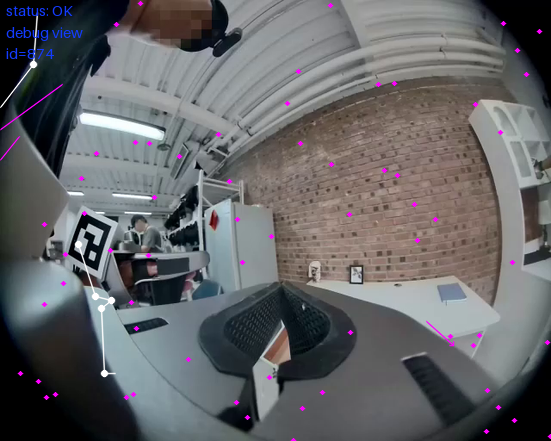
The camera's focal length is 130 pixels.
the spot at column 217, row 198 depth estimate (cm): 180
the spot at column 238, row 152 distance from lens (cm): 197
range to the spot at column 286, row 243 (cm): 136
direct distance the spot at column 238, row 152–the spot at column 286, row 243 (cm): 169
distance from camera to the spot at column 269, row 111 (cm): 126
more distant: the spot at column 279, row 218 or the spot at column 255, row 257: spot at column 279, row 218
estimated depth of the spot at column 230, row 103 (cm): 128
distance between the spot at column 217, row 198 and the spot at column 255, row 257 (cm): 118
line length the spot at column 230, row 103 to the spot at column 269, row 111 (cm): 56
